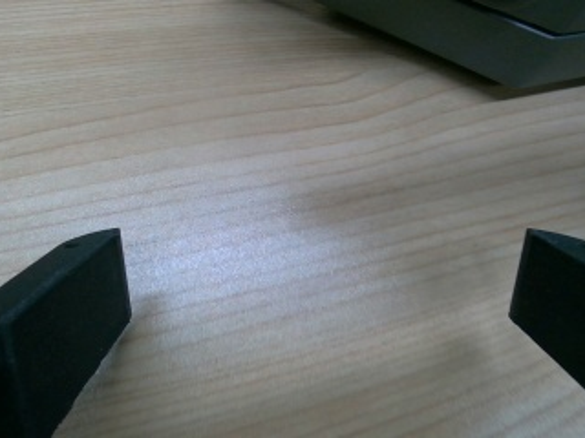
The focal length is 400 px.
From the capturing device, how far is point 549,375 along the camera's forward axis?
0.447 ft

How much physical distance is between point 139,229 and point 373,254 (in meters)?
0.089

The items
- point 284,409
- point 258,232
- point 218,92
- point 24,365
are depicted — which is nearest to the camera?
point 24,365

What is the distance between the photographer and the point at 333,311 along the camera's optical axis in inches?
5.49

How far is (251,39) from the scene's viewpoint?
0.674 feet

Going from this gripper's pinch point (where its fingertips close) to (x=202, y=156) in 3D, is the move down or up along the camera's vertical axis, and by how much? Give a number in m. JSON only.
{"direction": "up", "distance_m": 0.034}

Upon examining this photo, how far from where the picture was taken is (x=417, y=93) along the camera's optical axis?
0.199 metres

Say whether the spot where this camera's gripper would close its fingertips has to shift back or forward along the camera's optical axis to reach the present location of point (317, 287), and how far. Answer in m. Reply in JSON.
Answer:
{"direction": "forward", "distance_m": 0.029}

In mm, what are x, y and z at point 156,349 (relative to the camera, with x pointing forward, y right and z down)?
(126, -44, 42)

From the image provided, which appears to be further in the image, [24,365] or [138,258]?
[138,258]

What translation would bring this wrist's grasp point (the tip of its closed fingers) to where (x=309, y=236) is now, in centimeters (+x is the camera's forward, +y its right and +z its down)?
(3.9, 0.1, -0.1)

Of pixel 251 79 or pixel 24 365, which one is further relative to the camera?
pixel 251 79

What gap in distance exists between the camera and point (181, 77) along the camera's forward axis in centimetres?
18.6

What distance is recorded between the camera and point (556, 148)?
190 millimetres

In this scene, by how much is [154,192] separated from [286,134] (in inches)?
2.46

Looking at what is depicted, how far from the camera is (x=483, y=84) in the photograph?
0.207 metres

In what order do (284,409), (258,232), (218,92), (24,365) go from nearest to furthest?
(24,365) < (284,409) < (258,232) < (218,92)

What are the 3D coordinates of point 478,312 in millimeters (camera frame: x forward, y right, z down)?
(145, 67, 34)

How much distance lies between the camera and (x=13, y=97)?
0.553ft

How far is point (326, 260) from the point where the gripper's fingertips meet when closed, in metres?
0.036

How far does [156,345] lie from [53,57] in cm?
14.8

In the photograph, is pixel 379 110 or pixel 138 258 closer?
pixel 138 258

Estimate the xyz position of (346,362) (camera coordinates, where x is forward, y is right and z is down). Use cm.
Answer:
(13.1, 1.8, 4.7)

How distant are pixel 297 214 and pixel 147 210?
0.058 meters

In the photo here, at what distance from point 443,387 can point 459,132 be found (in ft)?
0.382

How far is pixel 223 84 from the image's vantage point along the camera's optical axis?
0.187 m

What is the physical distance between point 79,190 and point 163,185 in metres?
0.032
